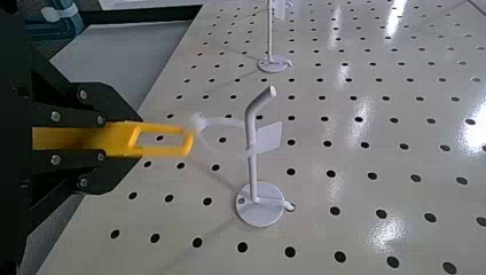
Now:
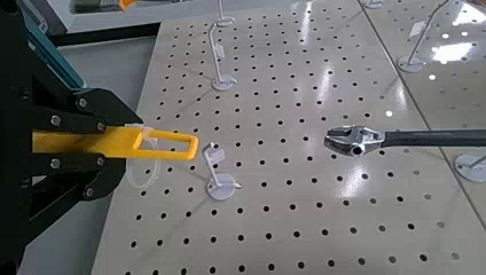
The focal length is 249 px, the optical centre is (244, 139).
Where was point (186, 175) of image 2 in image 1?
[204, 178]
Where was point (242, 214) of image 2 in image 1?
[292, 260]
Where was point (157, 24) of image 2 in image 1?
[198, 6]
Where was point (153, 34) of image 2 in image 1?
[190, 19]
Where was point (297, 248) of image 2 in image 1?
out of view
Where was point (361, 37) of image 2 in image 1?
[471, 27]
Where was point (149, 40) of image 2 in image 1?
[185, 24]
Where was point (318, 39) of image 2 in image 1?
[405, 27]
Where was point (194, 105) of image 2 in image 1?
[230, 87]
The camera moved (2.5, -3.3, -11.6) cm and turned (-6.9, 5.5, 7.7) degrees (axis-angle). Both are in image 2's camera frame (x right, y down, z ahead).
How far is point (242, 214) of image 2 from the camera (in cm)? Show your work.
Match in image 1: (292, 260)
Lens distortion: small
Without the rotation = (292, 260) rotated by (6.9, -5.5, -7.7) degrees = (279, 218)
Disparity in x = 279 - 242 = 37 px
Pixels from centre = 279 - 244 = 35 px
Depth = (focal length × move right - pixels from centre × move ahead) / disparity = (249 × 2.5 - 35 × (-11.6)) / 37 = (622.5 - (-406)) / 37 = 1028.5 / 37 = 27.8 cm
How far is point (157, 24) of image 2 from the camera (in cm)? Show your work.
Match in image 1: (198, 6)
Lens distortion: small
Without the rotation = (198, 6) rotated by (6.9, -5.5, -7.7) degrees = (147, -30)
Disparity in y = -30 - 24 = -54 px
Pixels from centre = -30 - 139 = -169 px
Depth = (focal length × move down - pixels from centre × move ahead) / disparity = (249 × (-3.3) - (-169) × (-11.6)) / (-54) = (-821.7 - 1960.4) / (-54) = -2782.1 / (-54) = 51.5 cm
